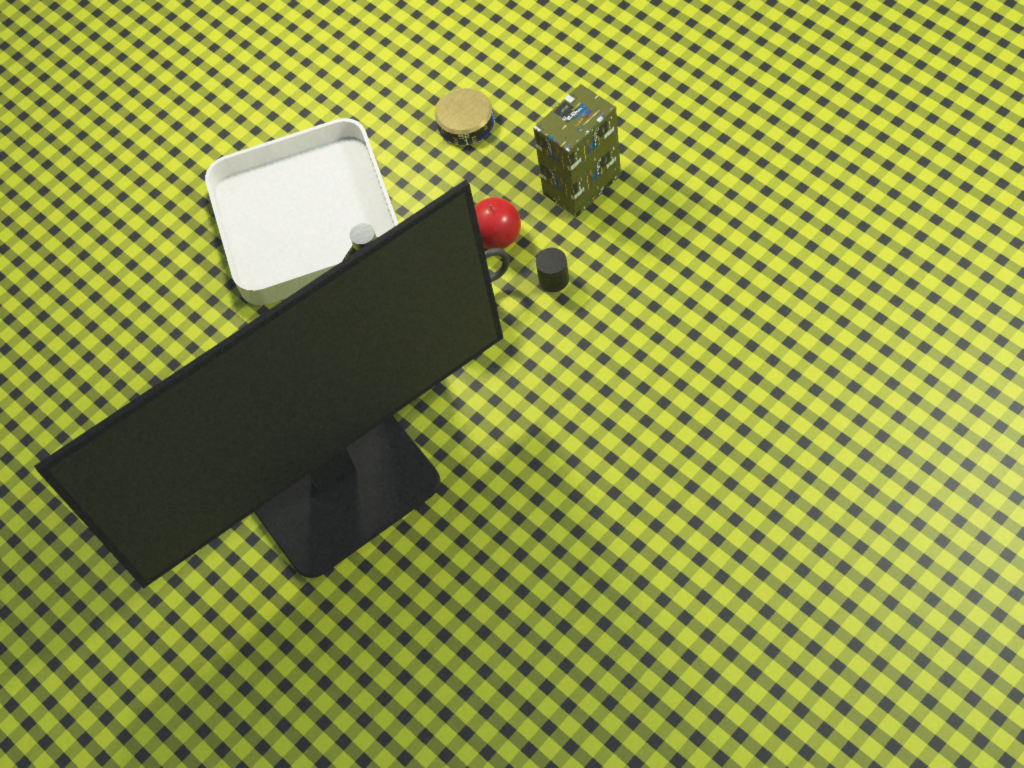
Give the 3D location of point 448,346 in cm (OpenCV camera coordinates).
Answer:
(-7.8, -4.6, 184.0)

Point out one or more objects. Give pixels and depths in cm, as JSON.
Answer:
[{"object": "monitor", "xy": [294, 410], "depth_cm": 172.5}, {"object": "tray", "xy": [296, 206], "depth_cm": 216.1}]

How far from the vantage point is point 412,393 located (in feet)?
6.128

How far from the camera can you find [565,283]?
2043mm

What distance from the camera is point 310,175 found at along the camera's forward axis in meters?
2.185

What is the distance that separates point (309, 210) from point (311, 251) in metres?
0.072

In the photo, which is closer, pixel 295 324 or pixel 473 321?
pixel 295 324

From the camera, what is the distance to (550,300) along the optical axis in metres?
2.043

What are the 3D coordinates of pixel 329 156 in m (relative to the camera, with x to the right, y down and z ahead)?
(-0.269, -0.335, 2.198)

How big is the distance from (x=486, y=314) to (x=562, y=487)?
9.73 inches

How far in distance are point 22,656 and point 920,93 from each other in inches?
57.00

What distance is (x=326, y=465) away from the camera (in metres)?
1.883

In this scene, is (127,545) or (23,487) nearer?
(127,545)

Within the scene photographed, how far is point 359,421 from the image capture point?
183.5 centimetres

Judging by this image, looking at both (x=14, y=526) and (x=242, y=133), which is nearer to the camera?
(x=14, y=526)

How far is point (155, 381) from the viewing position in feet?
6.720

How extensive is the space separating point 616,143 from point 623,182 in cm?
8.0

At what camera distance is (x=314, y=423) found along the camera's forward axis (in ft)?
5.817
